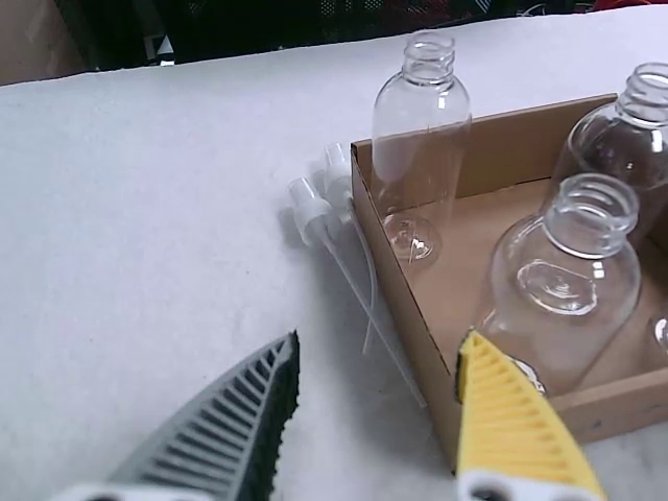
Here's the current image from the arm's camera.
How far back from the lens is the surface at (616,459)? Estimated at 18.9cm.
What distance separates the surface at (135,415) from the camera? Somewhere near 20.5cm.
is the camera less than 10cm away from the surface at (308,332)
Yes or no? No.
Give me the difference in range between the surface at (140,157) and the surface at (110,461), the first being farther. 10.8cm more distance.
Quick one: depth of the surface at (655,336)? About 21.5cm from the camera.
